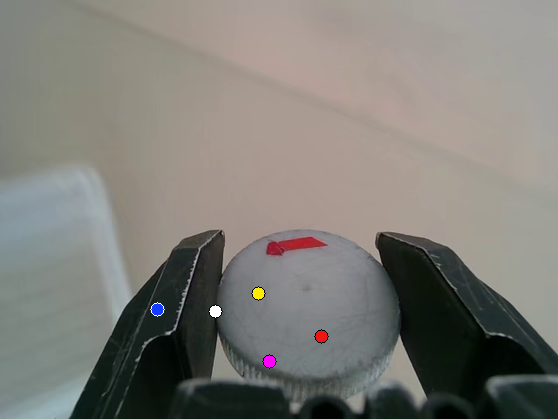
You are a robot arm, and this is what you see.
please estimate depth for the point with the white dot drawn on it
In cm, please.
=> The camera is separated from the point with the white dot drawn on it by 8.4 cm.
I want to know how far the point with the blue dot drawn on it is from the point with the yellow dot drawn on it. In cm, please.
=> The estimated distance from the point with the yellow dot drawn on it to the point with the blue dot drawn on it is 2.6 cm.
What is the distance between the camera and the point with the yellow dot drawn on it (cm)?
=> The point with the yellow dot drawn on it has a depth from the camera of 8.2 cm.
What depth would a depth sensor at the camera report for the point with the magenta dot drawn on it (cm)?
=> From where the picture was taken, the point with the magenta dot drawn on it is about 7.0 cm away.
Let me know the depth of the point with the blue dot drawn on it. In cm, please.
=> The point with the blue dot drawn on it has a depth from the camera of 6.3 cm.
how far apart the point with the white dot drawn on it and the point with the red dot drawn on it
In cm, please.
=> distance from the point with the white dot drawn on it to the point with the red dot drawn on it is roughly 2.7 cm
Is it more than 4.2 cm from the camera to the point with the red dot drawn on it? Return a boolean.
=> True
